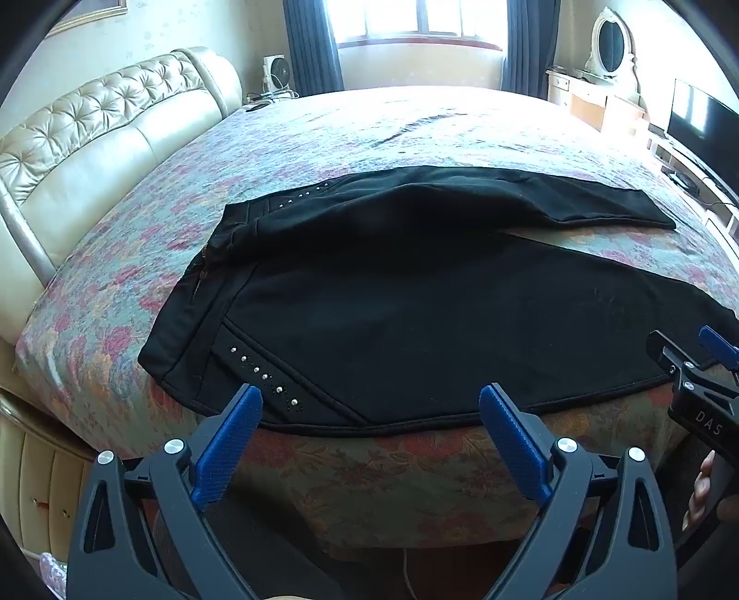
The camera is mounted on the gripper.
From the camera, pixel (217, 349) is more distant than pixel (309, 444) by 3.8cm.
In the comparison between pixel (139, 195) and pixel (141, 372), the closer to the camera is pixel (141, 372).
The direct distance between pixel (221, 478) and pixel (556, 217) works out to 43.4cm.
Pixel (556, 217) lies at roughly 31.7cm from the camera.
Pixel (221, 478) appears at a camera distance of 6.5cm.
